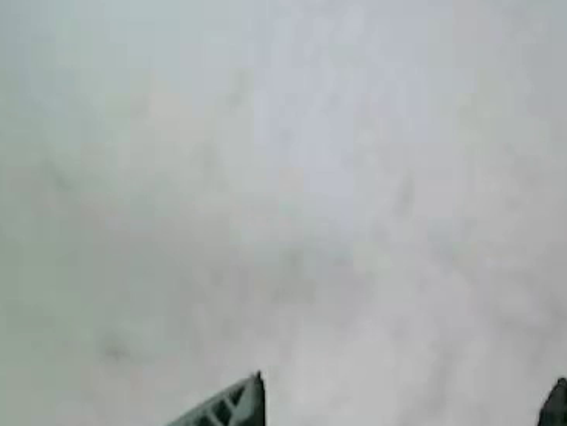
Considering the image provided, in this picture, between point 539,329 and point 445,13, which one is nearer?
point 539,329

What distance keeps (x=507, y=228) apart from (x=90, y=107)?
118 millimetres

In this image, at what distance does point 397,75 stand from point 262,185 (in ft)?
0.16

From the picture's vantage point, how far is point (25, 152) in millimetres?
195

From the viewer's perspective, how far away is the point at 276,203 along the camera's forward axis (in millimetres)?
189

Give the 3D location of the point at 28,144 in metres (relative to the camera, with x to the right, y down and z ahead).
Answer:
(-0.069, -0.018, 0.196)

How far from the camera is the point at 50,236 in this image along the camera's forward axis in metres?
0.19

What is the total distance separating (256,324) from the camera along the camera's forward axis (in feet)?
0.59

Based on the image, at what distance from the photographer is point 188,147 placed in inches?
7.64

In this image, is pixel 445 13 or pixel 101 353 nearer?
pixel 101 353

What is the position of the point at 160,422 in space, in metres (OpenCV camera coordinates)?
(-0.031, 0.053, 0.175)

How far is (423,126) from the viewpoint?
194mm

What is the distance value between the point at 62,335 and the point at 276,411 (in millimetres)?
59

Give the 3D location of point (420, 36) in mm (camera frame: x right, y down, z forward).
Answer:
(39, -49, 201)

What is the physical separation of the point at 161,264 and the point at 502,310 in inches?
3.56

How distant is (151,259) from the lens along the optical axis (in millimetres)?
186

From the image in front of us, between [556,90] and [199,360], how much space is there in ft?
0.40

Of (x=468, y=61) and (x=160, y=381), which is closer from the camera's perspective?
(x=160, y=381)

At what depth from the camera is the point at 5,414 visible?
177 millimetres

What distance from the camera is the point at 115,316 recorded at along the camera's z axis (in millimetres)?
183

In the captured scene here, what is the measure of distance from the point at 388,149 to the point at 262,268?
1.87 inches
